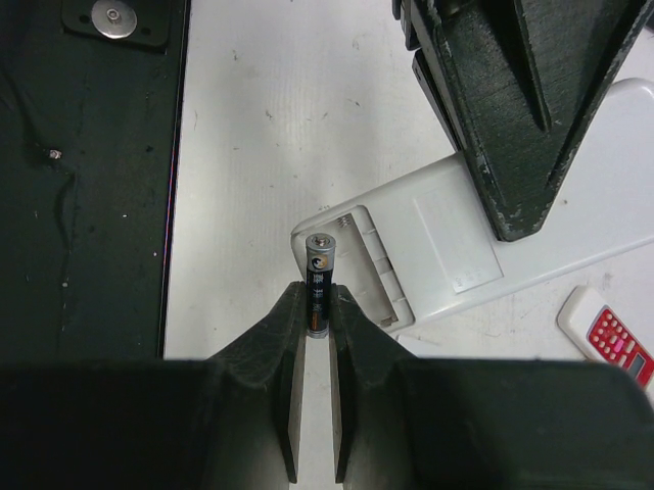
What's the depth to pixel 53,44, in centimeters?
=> 27.7cm.
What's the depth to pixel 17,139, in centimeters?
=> 26.8cm.
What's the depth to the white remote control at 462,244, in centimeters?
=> 13.8cm.
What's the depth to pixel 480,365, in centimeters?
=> 3.4cm.
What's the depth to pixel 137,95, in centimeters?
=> 29.4cm.
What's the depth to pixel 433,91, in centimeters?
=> 14.6cm.
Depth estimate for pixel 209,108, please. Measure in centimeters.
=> 31.1cm.
